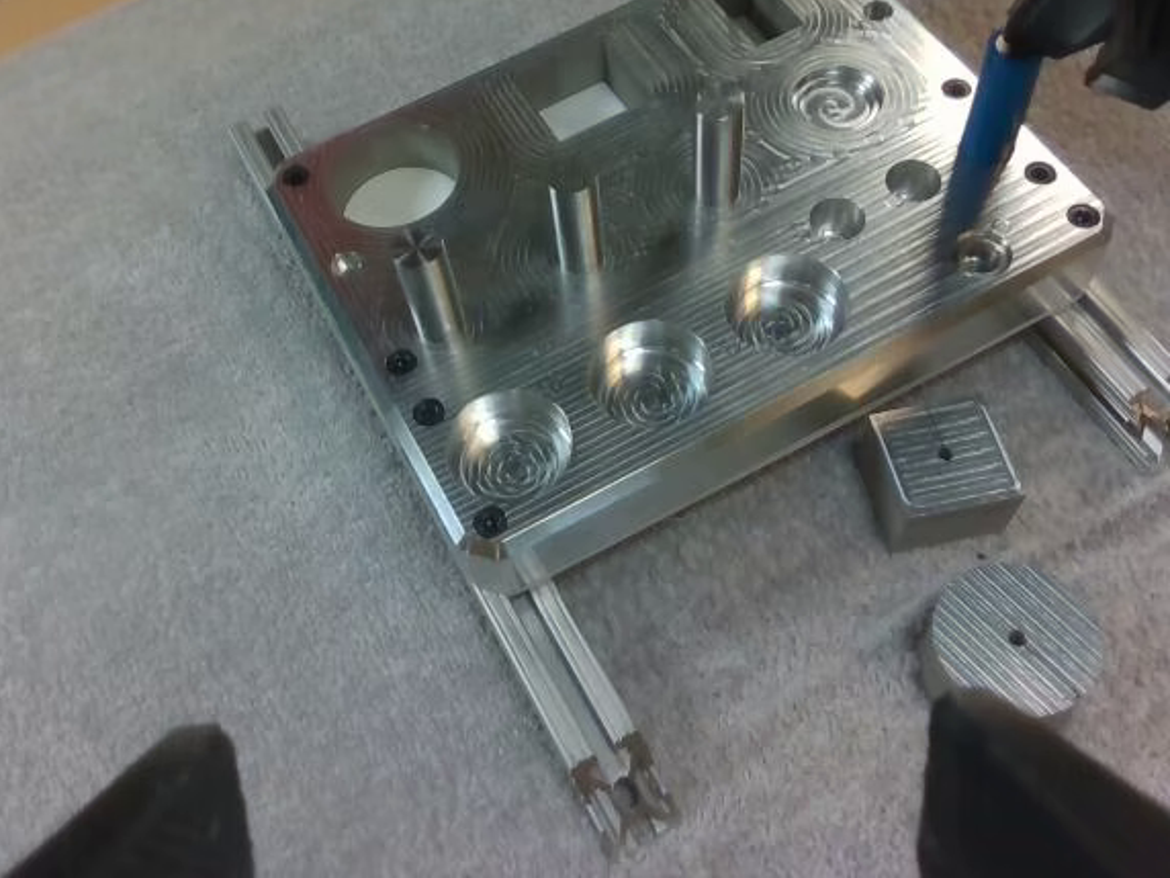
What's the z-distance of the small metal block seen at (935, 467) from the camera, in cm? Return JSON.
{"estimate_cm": 40.8}
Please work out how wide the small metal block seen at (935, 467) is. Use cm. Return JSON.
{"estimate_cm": 4.5}
